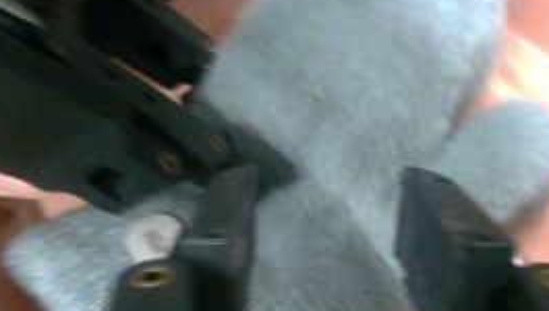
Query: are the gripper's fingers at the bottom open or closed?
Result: open, fingers apart
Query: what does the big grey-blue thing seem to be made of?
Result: soft, fuzzy fabric
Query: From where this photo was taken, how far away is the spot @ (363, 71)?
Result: 12.6cm
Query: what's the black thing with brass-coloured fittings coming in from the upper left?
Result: it looks like part of another robot arm or gripper.
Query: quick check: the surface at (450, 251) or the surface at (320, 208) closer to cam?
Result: The surface at (450, 251)
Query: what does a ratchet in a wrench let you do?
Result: turn a bolt without repositioning the wrench
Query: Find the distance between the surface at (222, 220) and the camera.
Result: 8.0cm
